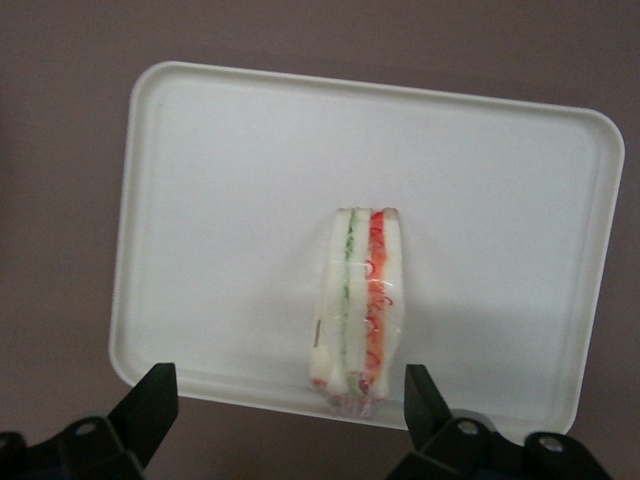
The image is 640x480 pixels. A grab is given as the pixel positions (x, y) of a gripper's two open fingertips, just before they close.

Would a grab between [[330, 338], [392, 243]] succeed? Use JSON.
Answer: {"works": false, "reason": "too_narrow"}

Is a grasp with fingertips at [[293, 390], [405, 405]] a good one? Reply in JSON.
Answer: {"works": false, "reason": "slips"}

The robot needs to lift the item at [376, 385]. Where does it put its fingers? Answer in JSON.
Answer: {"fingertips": [[304, 305], [414, 319]]}

